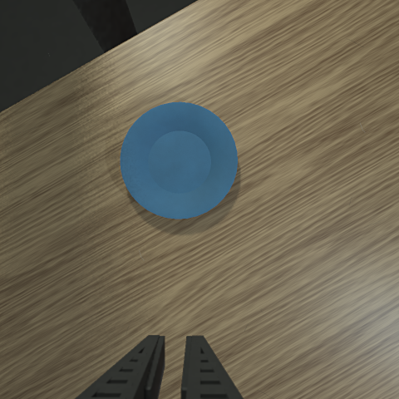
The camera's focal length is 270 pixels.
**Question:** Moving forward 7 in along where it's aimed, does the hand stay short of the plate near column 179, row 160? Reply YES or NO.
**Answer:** YES.

